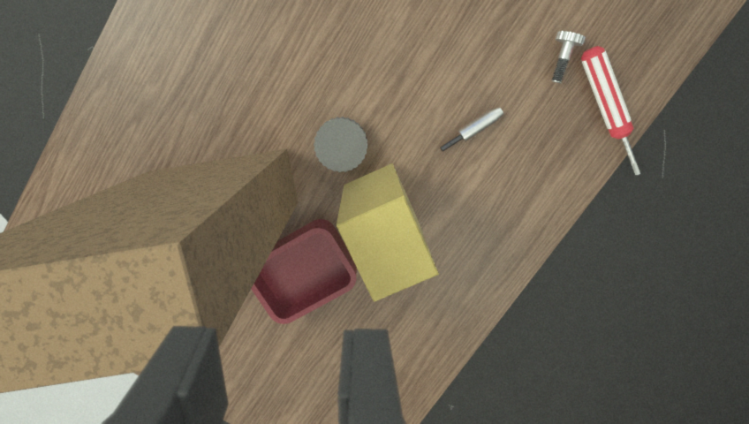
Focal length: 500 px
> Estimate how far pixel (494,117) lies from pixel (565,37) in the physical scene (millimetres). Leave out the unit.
71
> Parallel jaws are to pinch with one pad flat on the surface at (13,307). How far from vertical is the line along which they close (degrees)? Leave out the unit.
0
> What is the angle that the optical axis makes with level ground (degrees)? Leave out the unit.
75
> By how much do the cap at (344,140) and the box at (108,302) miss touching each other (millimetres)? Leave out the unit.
22
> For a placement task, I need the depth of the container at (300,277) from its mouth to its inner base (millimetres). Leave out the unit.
21
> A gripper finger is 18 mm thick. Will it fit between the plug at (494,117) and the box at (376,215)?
yes
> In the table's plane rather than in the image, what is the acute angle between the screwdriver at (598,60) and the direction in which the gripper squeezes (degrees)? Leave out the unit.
62
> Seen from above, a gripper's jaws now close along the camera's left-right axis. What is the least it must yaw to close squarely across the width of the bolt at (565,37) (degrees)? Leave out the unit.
18
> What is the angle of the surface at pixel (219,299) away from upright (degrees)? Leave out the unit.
0
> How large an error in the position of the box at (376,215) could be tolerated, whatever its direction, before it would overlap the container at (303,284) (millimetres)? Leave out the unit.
19
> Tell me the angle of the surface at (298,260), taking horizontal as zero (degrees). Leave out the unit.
0
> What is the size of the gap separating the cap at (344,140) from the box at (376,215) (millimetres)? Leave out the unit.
10
